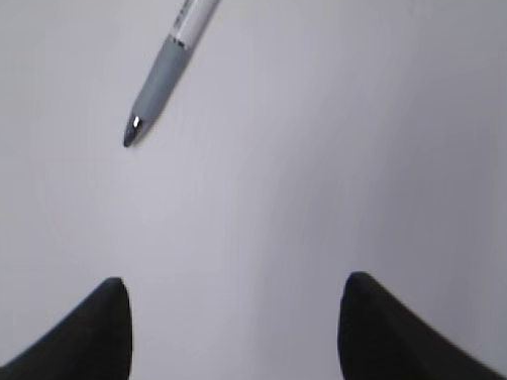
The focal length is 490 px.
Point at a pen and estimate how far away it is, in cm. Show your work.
Pixel: (173, 57)
Endpoints: (157, 57), (183, 70)
Size in pixels = sqrt((183 - 157)**2 + (70 - 57)**2) = 29 px
True size ~ 1.3 cm
Distance from the camera = focal length * true size / size in pixels = 490 * 1.3 / 29 = 22.0 cm
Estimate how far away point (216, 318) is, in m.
0.25
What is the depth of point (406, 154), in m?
0.23
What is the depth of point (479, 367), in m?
0.08
